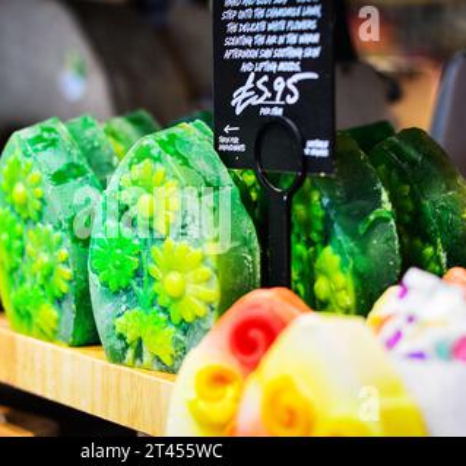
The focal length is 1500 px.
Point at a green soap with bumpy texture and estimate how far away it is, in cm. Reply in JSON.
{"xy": [168, 250], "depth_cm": 55.3}
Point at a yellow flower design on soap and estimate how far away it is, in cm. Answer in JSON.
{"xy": [183, 281], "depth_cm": 55.0}
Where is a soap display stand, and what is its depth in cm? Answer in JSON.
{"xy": [73, 377], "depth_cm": 61.2}
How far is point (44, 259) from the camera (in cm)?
62.6
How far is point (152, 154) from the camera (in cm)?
56.3
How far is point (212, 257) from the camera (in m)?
0.542
